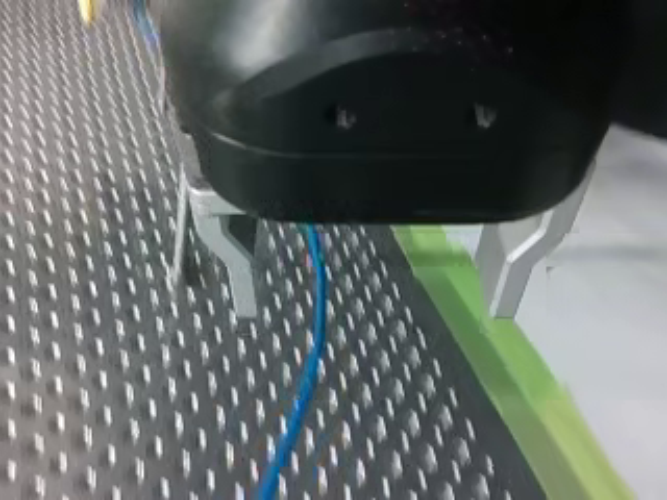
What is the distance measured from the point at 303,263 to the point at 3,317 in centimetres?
17.2

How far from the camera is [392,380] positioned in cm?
34.8

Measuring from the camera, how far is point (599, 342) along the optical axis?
0.416m

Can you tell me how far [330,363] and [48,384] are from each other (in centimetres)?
14.2

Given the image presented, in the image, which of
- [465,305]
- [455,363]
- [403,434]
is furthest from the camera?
[465,305]

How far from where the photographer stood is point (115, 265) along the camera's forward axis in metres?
0.363

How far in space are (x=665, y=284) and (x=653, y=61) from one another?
1.039 ft

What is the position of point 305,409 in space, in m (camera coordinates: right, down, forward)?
(-0.014, 0.081, 0.320)

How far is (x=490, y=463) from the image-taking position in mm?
323

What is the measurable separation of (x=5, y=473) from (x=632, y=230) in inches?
19.44

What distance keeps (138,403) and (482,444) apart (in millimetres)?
176

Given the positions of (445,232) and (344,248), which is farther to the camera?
(445,232)

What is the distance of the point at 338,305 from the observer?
0.382 metres

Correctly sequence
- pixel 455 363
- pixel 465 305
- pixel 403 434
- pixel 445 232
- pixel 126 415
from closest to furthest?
pixel 126 415 < pixel 403 434 < pixel 455 363 < pixel 465 305 < pixel 445 232

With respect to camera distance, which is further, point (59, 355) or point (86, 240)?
point (86, 240)

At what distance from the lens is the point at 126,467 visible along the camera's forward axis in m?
0.276

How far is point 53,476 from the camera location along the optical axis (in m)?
0.265

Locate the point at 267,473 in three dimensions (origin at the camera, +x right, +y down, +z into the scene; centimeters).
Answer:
(-3.0, 10.3, 28.9)

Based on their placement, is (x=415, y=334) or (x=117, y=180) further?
(x=117, y=180)

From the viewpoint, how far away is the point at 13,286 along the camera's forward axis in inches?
13.18

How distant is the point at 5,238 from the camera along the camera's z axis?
35.8 cm

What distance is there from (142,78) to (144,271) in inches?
8.89

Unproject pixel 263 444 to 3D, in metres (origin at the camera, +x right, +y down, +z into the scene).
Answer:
(-0.033, 0.093, 0.300)
